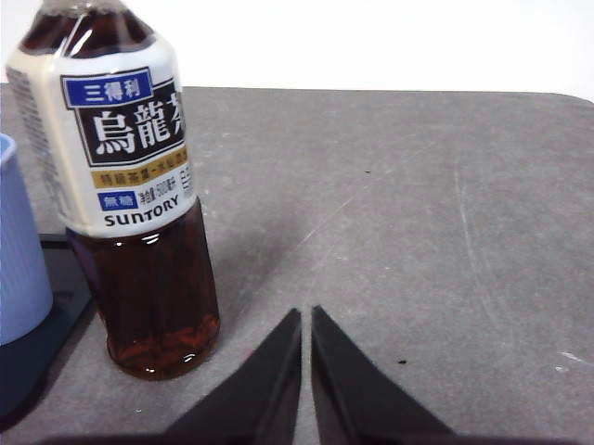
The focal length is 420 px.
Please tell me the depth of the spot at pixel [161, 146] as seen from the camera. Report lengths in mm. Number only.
172
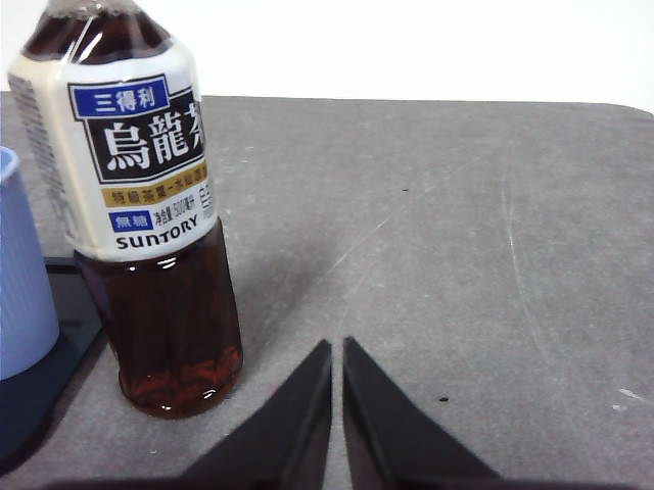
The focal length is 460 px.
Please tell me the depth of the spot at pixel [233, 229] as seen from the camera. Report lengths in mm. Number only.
383
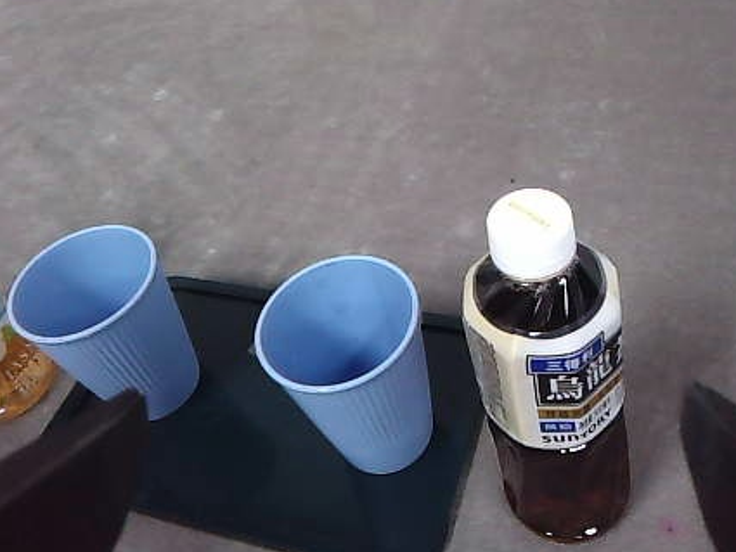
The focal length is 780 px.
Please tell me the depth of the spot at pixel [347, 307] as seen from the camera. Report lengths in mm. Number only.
434
